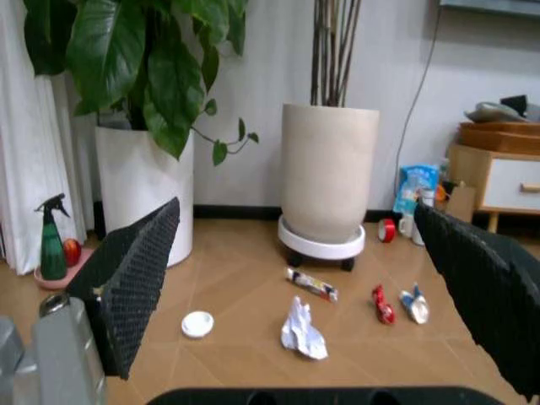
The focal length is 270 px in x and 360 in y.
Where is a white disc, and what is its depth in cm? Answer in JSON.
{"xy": [197, 325], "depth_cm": 82.3}
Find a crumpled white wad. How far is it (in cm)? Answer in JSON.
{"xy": [302, 330], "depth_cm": 78.6}
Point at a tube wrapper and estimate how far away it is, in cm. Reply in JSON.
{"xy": [311, 284], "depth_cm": 101.5}
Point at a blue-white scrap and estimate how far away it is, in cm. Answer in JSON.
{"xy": [415, 304], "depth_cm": 91.1}
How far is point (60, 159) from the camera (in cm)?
103.1
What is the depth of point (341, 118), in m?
0.99
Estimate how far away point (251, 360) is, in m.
0.74
